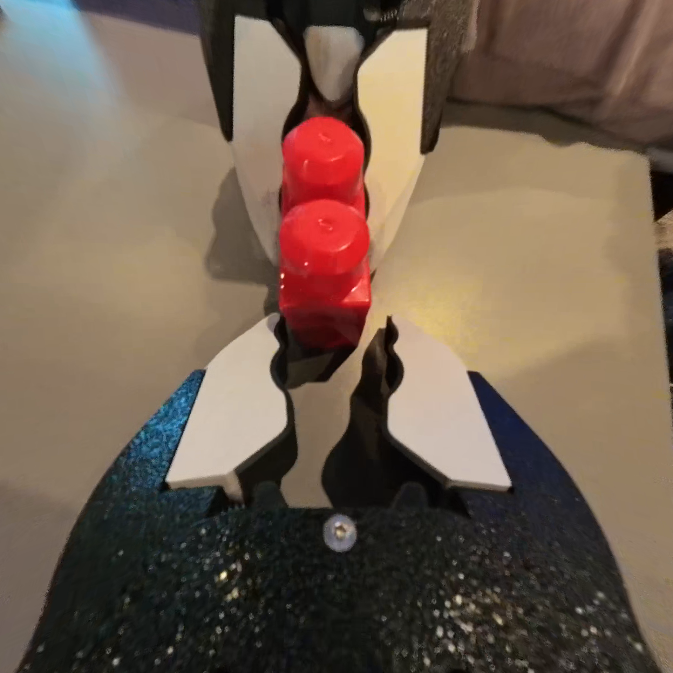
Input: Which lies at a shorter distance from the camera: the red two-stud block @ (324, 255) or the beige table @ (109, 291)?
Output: red two-stud block
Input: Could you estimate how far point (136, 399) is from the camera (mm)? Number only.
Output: 140
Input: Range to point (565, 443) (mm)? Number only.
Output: 134
